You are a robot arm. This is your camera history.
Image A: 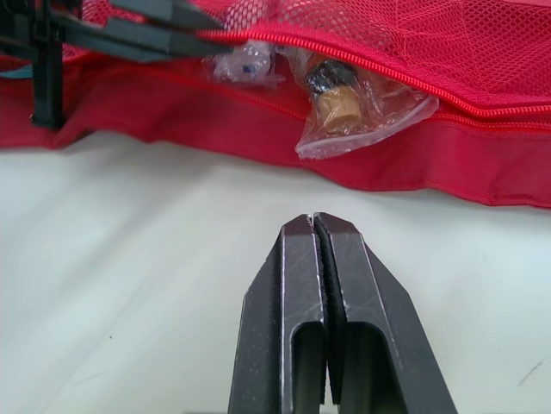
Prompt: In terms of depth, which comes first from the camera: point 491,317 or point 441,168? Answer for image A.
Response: Point 491,317

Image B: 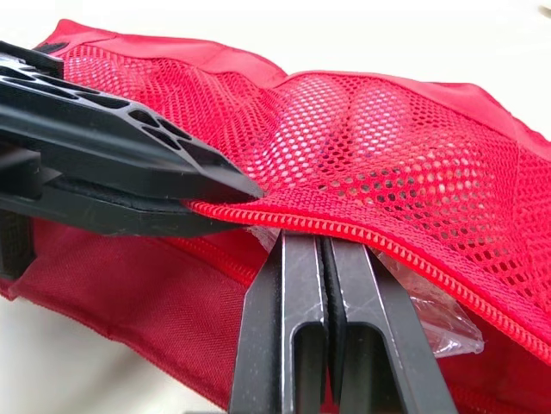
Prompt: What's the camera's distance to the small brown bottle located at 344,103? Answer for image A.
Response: 5.8 inches

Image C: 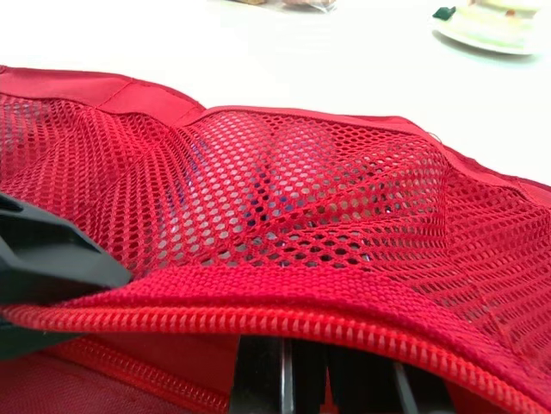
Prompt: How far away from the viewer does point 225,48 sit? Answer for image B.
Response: 8.2 inches

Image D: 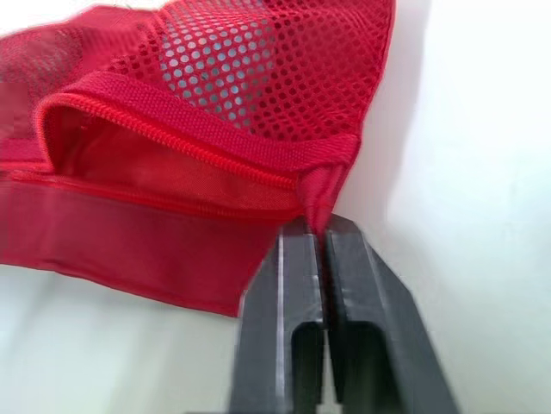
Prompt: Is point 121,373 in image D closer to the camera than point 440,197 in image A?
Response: Yes

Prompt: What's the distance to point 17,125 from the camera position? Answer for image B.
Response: 3.1 inches

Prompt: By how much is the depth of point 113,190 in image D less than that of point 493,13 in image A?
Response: 2.5 inches

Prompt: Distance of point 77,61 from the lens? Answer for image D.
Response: 5.9 inches

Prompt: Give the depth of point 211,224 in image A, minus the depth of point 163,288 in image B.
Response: 0.8 inches

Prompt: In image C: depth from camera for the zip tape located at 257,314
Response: 2.4 inches

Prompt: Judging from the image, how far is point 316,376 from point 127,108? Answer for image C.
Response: 6.0 inches

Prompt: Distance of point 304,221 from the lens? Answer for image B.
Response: 3.0 inches

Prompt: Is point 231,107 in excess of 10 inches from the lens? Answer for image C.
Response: No

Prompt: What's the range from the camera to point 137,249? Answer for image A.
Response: 5.3 inches

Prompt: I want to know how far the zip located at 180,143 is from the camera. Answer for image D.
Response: 3.9 inches

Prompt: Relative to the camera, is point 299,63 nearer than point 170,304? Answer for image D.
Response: No

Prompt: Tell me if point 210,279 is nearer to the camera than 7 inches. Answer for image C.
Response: Yes

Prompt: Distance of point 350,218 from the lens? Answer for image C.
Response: 4.0 inches

